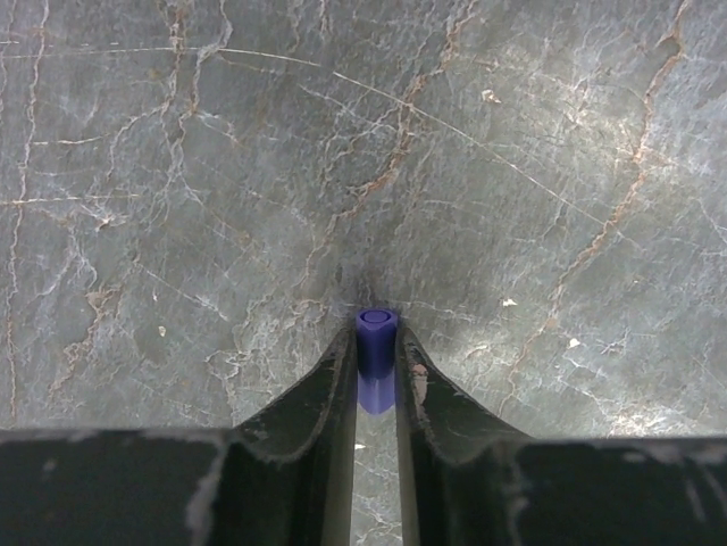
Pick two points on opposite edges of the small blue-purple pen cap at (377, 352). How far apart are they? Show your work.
Physical size ≈ 3.2 cm
Opposite edges: (377, 308), (377, 413)
Size in the image = 413 − 308 = 105 px
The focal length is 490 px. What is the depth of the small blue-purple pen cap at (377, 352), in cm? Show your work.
Depth = focal length × physical size / size in the image = 490 × 3.2 / 105 = 14.9 cm
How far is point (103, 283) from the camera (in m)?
0.152
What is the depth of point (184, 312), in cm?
15.4
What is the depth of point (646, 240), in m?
0.134
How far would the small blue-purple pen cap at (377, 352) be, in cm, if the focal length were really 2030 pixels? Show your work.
Depth = focal length × physical size / size in the image = 2030 × 3.2 / 105 = 61.9 cm
